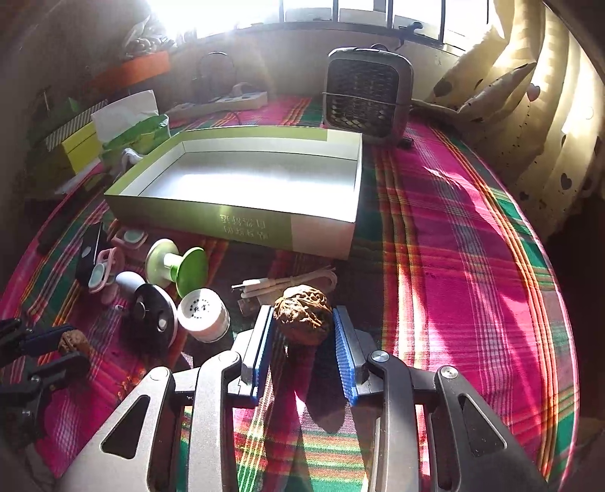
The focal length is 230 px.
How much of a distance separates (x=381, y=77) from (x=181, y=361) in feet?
1.06

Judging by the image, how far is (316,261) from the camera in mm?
155

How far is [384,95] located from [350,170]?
4.31 inches

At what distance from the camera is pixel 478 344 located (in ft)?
0.36

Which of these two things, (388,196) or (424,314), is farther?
(388,196)

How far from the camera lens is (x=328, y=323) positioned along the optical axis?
10.9 centimetres

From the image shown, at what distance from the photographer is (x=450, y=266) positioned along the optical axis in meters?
0.15

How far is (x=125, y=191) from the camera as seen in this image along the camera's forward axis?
19.6cm

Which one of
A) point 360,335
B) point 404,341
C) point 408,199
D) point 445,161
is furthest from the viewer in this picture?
point 445,161

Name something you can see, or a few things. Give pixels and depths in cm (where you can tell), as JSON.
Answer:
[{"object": "white cable", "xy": [291, 282]}, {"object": "white round speaker", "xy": [204, 314], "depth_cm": 11.2}]

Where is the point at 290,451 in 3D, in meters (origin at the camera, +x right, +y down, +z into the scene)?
(-0.005, 0.094, 0.082)

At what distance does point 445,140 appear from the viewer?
0.33 m

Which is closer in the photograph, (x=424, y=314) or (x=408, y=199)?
(x=424, y=314)

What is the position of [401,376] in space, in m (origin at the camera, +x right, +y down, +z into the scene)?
(0.034, 0.041, 0.066)

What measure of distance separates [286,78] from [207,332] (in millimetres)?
631

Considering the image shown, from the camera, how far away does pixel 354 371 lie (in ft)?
0.24

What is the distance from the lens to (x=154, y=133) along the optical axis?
282mm

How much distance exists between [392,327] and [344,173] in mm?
159
